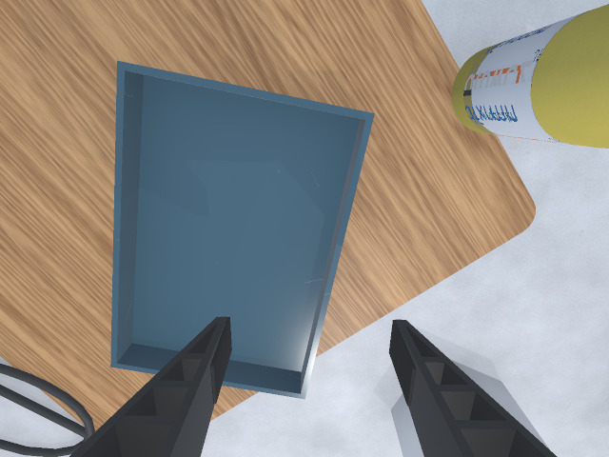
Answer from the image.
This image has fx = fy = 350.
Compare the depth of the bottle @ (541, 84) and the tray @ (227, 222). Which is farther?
the tray
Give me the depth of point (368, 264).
roughly 21.2 cm
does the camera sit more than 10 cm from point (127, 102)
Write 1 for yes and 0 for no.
1
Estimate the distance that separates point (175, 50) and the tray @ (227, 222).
roughly 9.2 cm
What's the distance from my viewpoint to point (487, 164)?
roughly 19.3 cm
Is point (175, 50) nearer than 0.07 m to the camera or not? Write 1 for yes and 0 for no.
0
